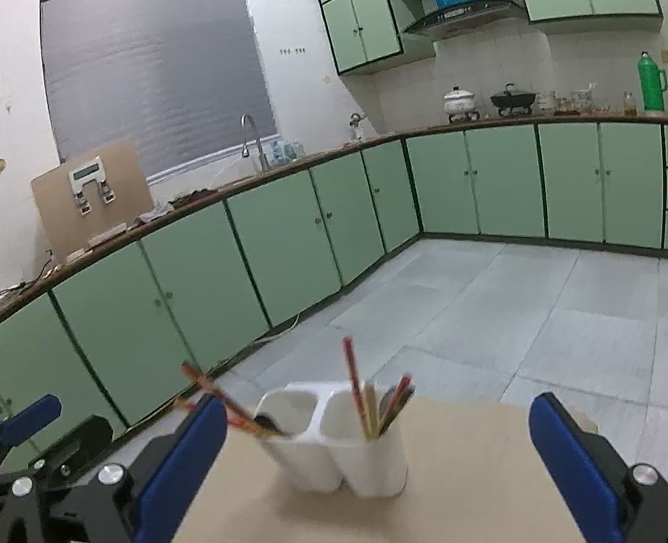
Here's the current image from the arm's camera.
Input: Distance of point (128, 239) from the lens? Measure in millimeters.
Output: 1327 mm
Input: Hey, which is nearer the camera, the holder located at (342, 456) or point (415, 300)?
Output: The holder located at (342, 456)
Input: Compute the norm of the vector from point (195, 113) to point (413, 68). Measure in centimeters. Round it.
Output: 169 cm
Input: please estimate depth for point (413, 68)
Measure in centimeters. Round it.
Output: 256 cm
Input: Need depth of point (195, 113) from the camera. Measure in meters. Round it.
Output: 1.95 m
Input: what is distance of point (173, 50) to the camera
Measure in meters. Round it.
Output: 1.78 m
